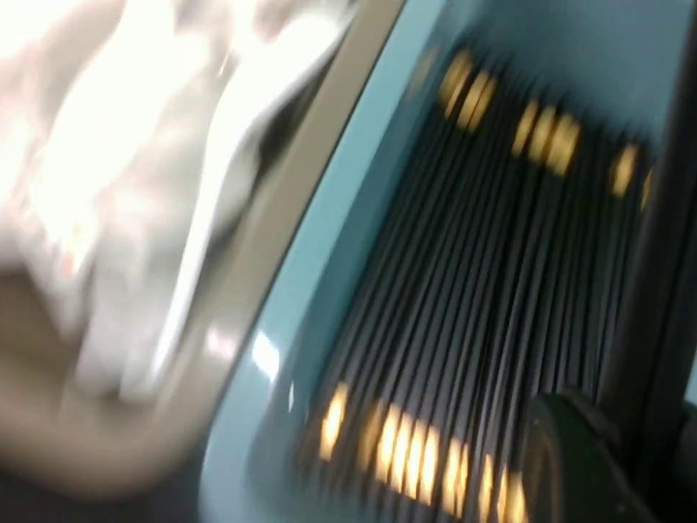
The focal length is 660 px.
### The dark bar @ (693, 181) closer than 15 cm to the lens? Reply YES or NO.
YES

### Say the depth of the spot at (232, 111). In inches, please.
about 10.6 in

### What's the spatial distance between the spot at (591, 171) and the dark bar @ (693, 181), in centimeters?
about 31.0 cm

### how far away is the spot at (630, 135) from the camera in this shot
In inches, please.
about 15.3 in

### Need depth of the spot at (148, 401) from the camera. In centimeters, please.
about 22.7 cm

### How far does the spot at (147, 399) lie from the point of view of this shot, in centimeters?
about 22.8 cm

